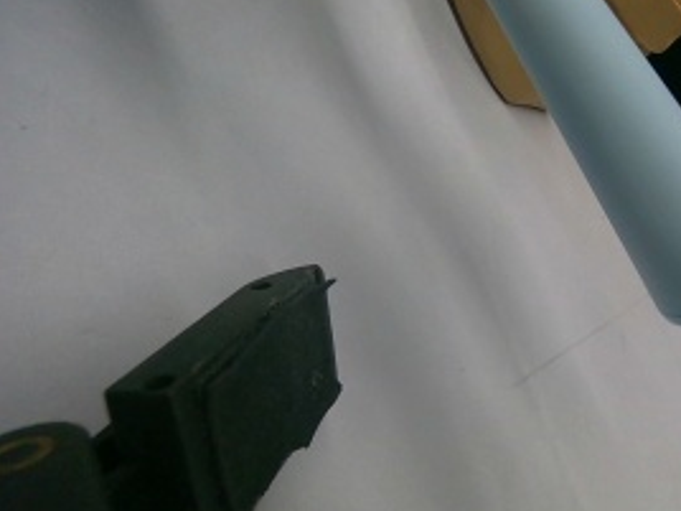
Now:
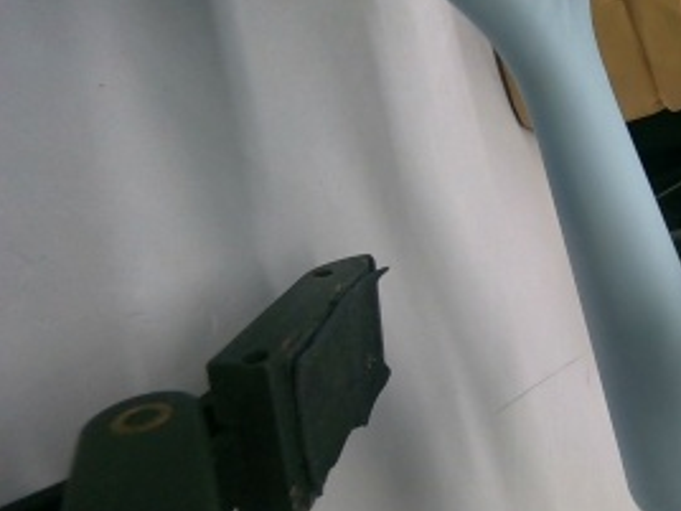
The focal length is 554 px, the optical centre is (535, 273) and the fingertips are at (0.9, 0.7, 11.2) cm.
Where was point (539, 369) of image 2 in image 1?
[585, 322]
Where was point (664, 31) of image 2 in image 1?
out of view
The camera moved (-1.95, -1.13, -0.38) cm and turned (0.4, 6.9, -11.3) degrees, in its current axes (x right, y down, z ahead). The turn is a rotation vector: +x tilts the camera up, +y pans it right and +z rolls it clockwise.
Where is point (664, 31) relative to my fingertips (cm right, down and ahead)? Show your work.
Match in image 1: out of view, so can't triangulate
Depth by eye ≈ 20.1 cm
Right of the camera = (x - centre x) × depth / focal length = (664 - 535) × 20.1 / 554 = 4.7 cm
Down from the camera = (y - centre y) × depth / focal length = (31 - 273) × 20.1 / 554 = -8.8 cm
From the fingertips = (right, down, depth) - fingertips = (4.7, -8.8, 20.1) - (0.9, 0.7, 11.2) = (3.8, -9.5, 8.9) cm
Between the fingers? no
